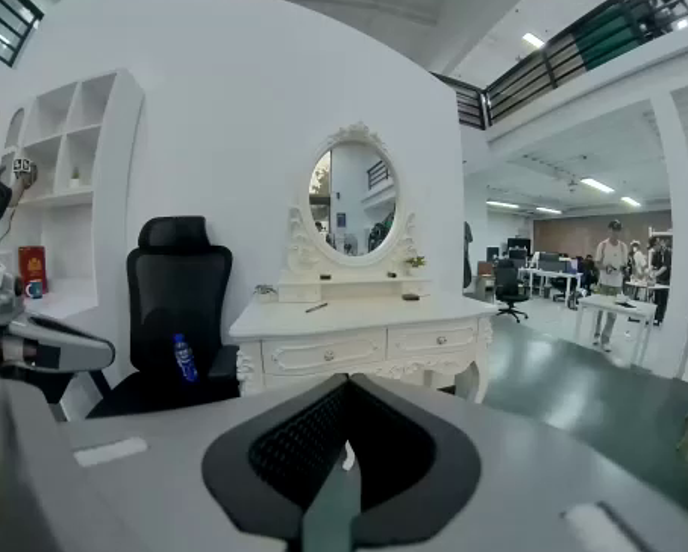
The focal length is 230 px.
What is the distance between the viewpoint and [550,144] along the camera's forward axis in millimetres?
2107

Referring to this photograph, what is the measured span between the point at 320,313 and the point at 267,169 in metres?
0.737

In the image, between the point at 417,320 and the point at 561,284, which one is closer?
the point at 417,320

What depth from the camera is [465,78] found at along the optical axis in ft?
10.115

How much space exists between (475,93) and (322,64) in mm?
3303

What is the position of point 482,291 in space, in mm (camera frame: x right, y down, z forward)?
(2506, 308, 3755)

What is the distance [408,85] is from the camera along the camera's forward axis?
1.076 metres

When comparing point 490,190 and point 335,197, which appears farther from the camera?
point 490,190

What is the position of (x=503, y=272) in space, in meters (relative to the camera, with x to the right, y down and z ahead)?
(2.977, -0.047, 3.736)

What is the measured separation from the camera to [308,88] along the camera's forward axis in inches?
38.67

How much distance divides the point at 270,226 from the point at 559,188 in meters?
5.336

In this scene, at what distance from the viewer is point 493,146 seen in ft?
8.876

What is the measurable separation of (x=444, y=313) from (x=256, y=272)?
0.852 metres

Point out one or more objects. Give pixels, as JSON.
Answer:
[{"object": "oval mirror", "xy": [353, 197]}]

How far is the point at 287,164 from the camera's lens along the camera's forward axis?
1028 millimetres

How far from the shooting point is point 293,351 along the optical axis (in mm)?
659

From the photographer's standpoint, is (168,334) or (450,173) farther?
(450,173)

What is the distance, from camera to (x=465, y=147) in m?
3.101
